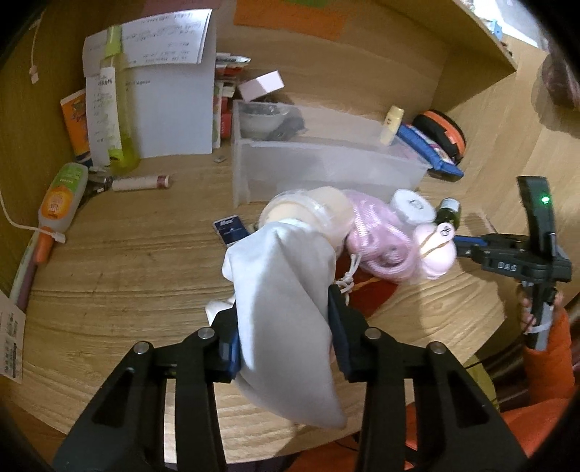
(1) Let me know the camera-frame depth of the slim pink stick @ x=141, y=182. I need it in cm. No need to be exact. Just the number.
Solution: 22
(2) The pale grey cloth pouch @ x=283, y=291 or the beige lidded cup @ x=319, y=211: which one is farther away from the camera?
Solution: beige lidded cup
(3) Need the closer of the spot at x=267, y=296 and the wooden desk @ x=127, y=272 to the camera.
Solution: spot at x=267, y=296
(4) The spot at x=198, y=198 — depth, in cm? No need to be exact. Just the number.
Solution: 24
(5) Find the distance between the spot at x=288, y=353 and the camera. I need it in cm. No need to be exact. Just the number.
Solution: 8
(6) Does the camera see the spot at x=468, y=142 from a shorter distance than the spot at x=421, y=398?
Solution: no
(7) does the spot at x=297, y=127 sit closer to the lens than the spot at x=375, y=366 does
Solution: no
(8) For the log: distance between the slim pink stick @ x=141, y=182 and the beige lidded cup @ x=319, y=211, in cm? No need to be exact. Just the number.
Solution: 22
